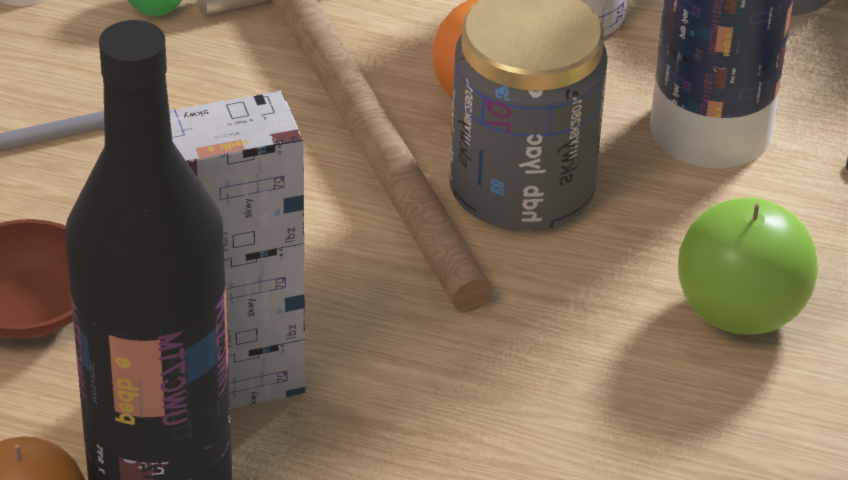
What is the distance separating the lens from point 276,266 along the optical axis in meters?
1.35

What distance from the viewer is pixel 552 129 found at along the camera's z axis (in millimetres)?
1464

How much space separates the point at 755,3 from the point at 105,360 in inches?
18.06

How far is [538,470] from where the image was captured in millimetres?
1384

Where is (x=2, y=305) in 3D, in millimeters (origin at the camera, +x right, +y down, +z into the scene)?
(-239, 37, 1460)

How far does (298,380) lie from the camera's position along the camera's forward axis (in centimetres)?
141.2

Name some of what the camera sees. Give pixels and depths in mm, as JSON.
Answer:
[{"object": "jar", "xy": [527, 111], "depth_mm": 1453}]

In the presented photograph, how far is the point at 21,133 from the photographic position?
5.118 feet

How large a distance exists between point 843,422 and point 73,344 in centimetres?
43.1

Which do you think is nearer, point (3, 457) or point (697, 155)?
point (3, 457)

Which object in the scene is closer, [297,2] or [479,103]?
[479,103]

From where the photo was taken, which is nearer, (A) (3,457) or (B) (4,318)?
(A) (3,457)

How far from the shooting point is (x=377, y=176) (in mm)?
1539

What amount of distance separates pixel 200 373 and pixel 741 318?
1.072 ft

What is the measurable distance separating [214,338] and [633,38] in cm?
49.3

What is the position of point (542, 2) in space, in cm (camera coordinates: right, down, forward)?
(6.8, -13.7, 148.5)

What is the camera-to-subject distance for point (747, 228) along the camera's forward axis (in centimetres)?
142.3

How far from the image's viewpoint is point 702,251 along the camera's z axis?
1427mm
